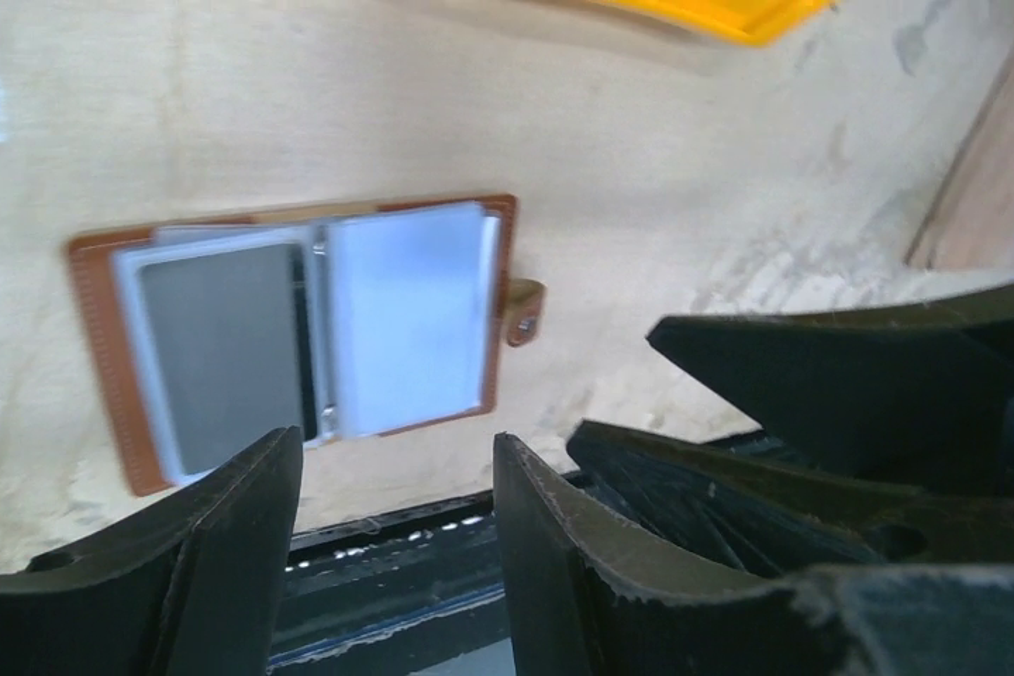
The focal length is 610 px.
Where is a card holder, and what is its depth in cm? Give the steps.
Position in the image: (316, 317)
Edges: (96, 368), (508, 269)
Apparent size = √((508 − 96)² + (368 − 269)²) = 424 px
Physical size ≈ 15.9 cm
Depth = focal length × physical size ÷ apparent size = 610 × 15.9 ÷ 424 = 22.9 cm
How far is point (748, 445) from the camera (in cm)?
42.3
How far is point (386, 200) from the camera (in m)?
0.225
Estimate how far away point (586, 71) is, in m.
0.238
